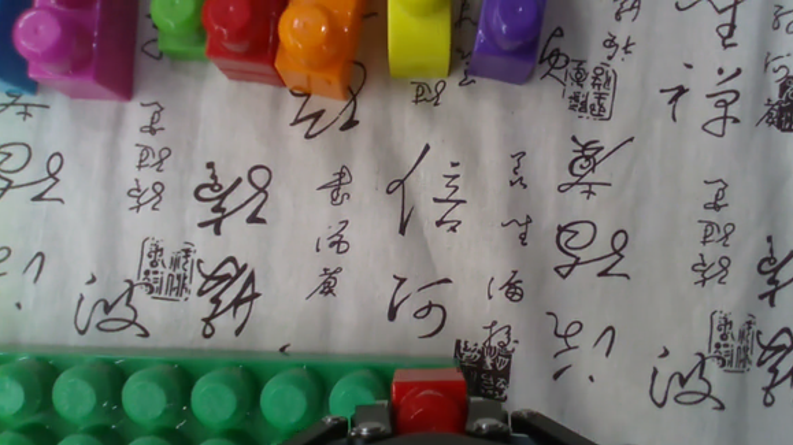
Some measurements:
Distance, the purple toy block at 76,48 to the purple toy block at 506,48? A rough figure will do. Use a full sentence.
The straight-line distance between the purple toy block at 76,48 and the purple toy block at 506,48 is 0.20 m.
